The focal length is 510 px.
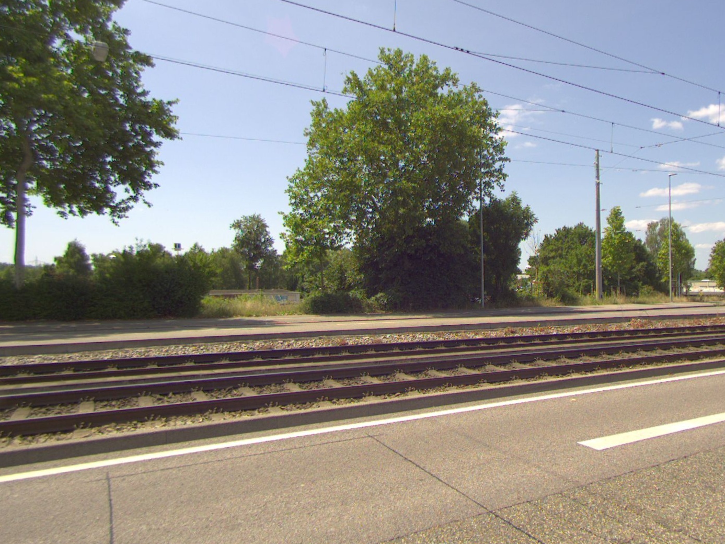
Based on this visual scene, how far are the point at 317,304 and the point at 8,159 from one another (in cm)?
1450

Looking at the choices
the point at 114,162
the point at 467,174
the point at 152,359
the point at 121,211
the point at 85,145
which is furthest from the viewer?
the point at 467,174

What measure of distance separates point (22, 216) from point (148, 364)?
54.0 ft

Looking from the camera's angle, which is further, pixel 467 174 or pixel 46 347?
pixel 467 174

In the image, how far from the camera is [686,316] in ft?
65.3

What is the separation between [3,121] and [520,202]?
28568mm

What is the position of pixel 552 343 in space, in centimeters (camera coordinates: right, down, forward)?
(442, 159, 1160)

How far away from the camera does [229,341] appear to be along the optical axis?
1199 centimetres

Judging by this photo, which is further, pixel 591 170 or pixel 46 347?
pixel 591 170

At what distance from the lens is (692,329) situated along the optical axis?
51.3 feet

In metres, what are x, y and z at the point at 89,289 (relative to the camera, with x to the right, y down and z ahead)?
(-11.47, 0.71, 22.85)

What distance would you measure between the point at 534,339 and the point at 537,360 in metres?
2.68

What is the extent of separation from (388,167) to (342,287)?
9906 millimetres

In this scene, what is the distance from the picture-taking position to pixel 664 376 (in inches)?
287

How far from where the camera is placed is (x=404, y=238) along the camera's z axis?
103 ft

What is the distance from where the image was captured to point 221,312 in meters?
24.9

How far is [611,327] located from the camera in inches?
637

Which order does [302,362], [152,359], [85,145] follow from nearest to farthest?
[302,362], [152,359], [85,145]

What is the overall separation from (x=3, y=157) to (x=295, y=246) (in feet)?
41.3

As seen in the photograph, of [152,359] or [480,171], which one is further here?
[480,171]

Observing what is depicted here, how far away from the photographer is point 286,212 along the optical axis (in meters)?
27.8

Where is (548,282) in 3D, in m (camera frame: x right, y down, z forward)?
(13.97, 0.72, 37.59)

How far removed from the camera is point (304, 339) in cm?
1266
